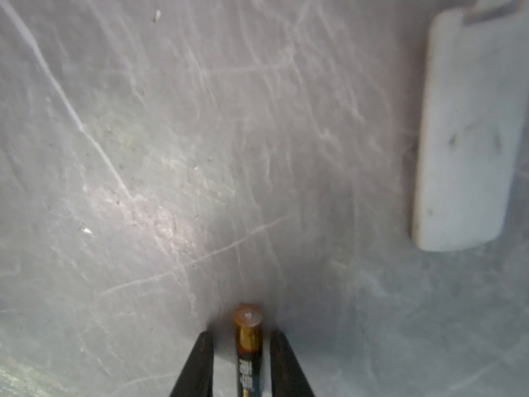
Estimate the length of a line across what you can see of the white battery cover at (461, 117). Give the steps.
Physical size ≈ 2.8 cm
Opposite edges: (422, 111), (523, 127)
Apparent size = √((523 - 422)² + (127 - 111)²) = 102 px
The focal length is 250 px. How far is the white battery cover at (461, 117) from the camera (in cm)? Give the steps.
Depth = focal length × physical size / apparent size = 250 × 2.8 / 102 = 6.9 cm
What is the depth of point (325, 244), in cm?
8.3
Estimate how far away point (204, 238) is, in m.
0.086
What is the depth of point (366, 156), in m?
0.075
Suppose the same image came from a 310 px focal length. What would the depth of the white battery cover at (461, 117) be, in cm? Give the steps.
Depth = focal length × physical size / apparent size = 310 × 2.8 / 102 = 8.5 cm
